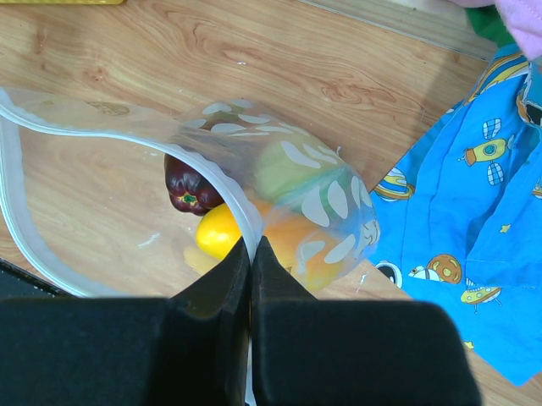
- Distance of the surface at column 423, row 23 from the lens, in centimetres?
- 32.5 cm.
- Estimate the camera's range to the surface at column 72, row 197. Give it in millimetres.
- 419 mm.
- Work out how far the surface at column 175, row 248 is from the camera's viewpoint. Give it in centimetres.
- 40.5 cm.
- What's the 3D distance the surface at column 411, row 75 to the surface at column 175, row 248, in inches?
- 13.3 in.
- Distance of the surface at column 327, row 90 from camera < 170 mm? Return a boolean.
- False
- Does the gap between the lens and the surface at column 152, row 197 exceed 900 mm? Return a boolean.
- False
